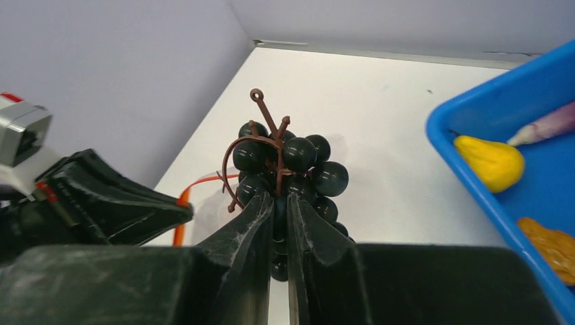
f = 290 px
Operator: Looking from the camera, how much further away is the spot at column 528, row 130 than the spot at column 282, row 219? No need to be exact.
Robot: 0.28 metres, approximately.
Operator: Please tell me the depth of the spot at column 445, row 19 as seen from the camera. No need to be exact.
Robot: 0.53 metres, roughly.
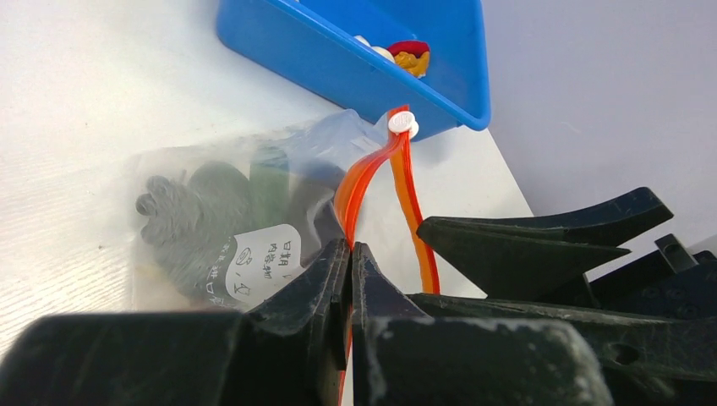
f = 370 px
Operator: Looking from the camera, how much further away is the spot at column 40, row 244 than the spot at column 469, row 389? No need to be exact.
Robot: 0.26 metres, approximately.
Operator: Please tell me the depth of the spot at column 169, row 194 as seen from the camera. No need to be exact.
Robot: 0.35 metres, roughly.
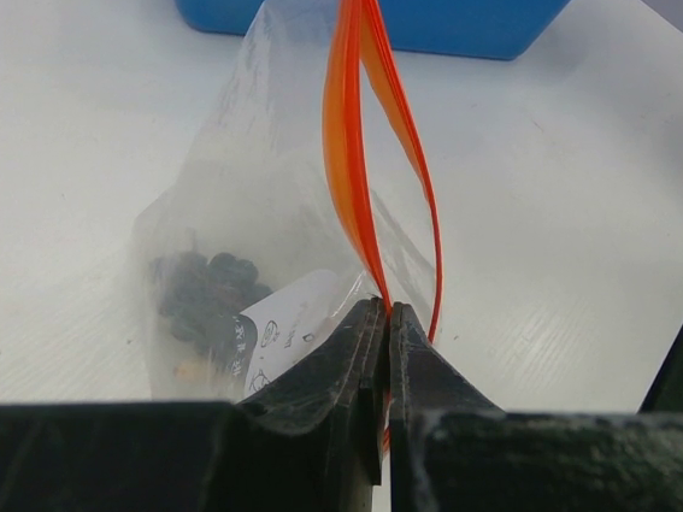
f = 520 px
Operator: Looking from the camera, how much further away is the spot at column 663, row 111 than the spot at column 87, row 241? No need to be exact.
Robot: 0.16 metres, approximately.
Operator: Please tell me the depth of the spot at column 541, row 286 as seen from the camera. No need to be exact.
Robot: 0.41 metres, roughly.
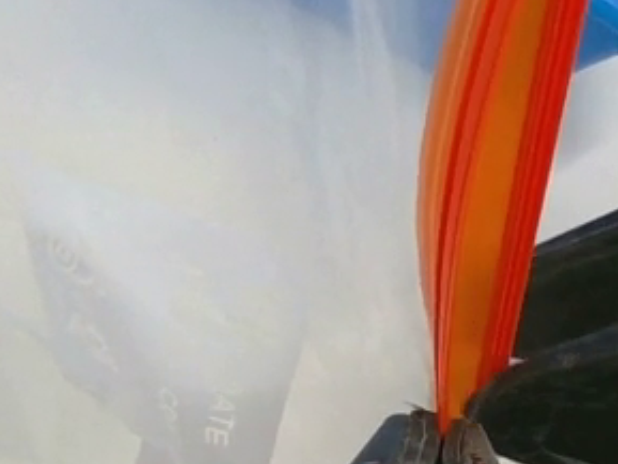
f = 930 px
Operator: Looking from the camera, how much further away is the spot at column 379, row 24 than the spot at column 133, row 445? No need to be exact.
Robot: 0.15 metres, approximately.
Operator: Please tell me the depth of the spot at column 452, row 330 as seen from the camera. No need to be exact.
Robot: 0.13 metres, roughly.
